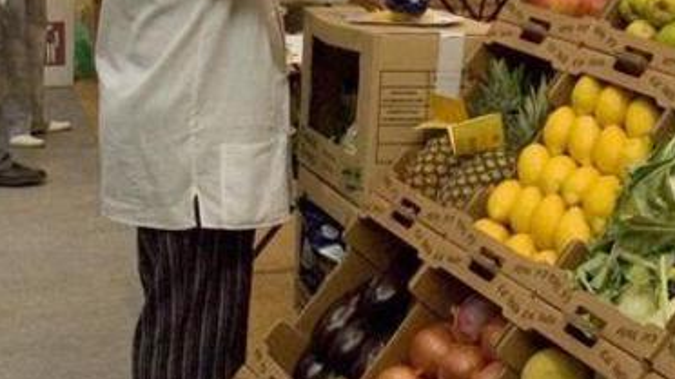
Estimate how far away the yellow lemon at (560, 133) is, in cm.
240.4
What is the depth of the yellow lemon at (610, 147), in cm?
226.4
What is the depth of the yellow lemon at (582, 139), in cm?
233.6
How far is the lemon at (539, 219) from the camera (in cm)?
228.3
